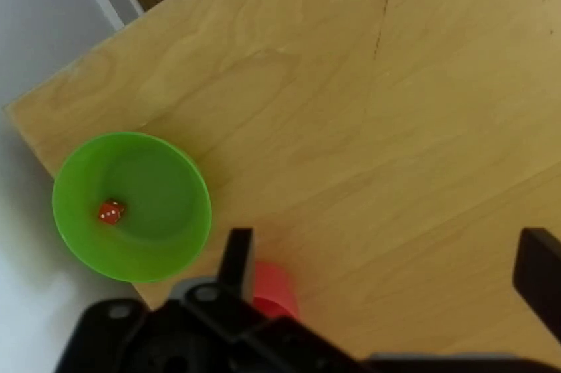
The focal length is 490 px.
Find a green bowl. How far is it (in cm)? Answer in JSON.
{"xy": [167, 253], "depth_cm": 40.4}
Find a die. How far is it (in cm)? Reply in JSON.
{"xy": [112, 212], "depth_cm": 40.3}
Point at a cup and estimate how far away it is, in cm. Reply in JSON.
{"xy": [272, 286], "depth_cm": 36.8}
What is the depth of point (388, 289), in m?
0.433
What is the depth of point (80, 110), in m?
0.389
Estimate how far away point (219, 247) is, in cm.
42.3
